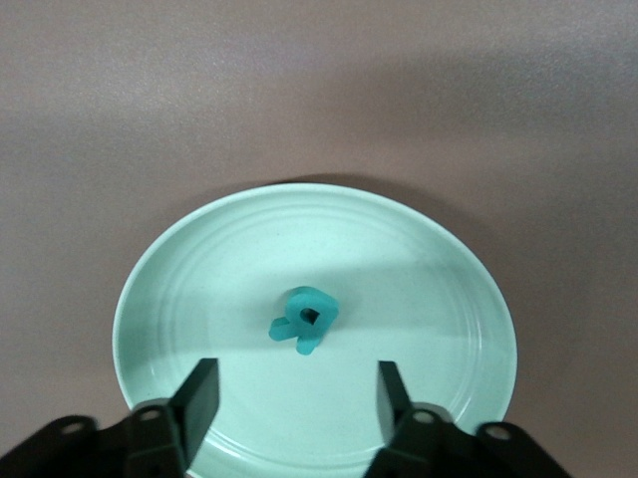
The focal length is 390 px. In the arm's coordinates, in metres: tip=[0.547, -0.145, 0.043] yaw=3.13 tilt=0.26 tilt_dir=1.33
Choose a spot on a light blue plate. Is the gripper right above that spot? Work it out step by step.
Light blue plate: at (422, 306)
Going straight down, the gripper lands at: (306, 339)
Offset right in the image ≈ 0.060 m
Offset up in the image ≈ 0.016 m
Image right, in the arm's axes = (cos(yaw), sin(yaw)) = (cos(3.13), sin(3.13)) = (-1.000, 0.012)
Image up, in the arm's axes = (-sin(yaw), cos(yaw)) = (-0.012, -1.000)
Move = offset right × image right + offset up × image up = 0.060 × (-1.000, 0.012) + 0.016 × (-0.012, -1.000) = (-0.060, -0.015) m
New position = tip + move = (0.547, -0.145) + (-0.060, -0.015) = (0.487, -0.160) m
Distance to move = √((-0.060)² + (-0.015)²) = 0.062 m
Lined up (within 0.02 m)? 0.062 ≥ 0.02, so no
